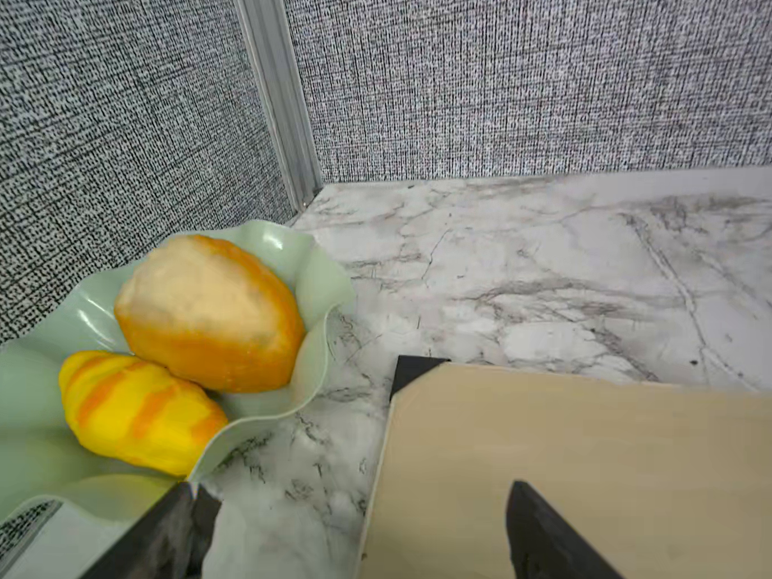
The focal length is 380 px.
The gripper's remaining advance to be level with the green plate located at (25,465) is 69 mm.
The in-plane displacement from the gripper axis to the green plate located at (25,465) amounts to 160 mm left and 75 mm down.
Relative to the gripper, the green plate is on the left.
